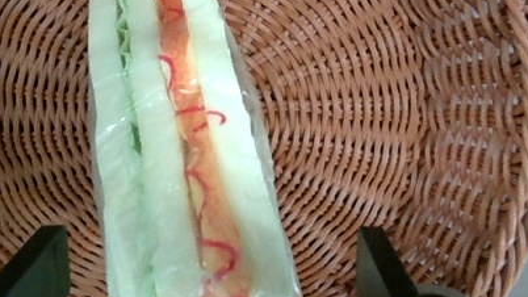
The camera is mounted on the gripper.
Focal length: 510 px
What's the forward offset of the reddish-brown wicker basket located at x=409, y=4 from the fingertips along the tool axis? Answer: 8.3 cm
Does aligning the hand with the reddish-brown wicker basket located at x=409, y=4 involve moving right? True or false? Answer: true
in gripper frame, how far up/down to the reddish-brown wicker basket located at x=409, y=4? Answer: up by 7.2 cm
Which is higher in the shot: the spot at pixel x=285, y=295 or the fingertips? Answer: the fingertips
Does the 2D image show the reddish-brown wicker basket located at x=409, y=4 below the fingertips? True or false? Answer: false
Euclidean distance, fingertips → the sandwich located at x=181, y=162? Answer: 3.2 cm
